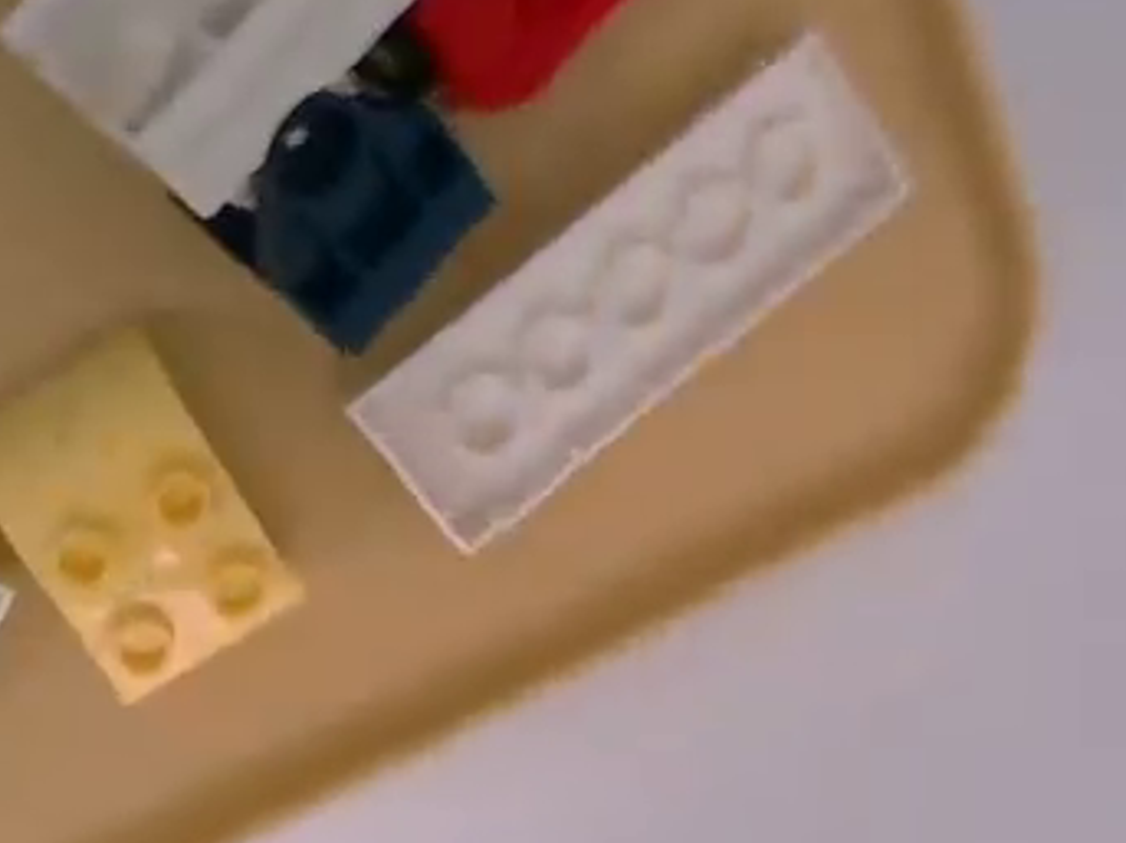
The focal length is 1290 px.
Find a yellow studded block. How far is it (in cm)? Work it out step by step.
Position in the image: (93, 467)
Opposite edges: (45, 385), (211, 653)
Span in pixels = √((211 - 45)² + (653 - 385)²) = 315 px
True span ≈ 4.8 cm
Distance = focal length · true span / span in pixels = 1290 · 4.8 / 315 = 19.7 cm
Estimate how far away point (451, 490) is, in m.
0.209
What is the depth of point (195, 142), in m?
0.147
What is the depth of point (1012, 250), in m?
0.226
